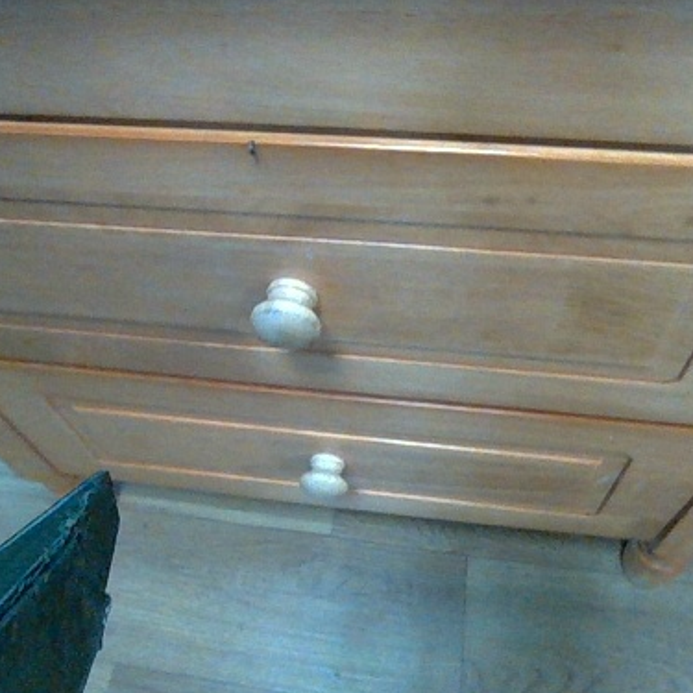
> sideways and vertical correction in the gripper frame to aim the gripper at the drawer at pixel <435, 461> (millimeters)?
38 to the right, 177 down
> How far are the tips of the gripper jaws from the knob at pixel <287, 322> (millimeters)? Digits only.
158
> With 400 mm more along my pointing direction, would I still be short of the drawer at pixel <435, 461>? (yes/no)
No
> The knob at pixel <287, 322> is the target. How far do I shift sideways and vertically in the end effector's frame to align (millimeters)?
28 to the left, 56 down
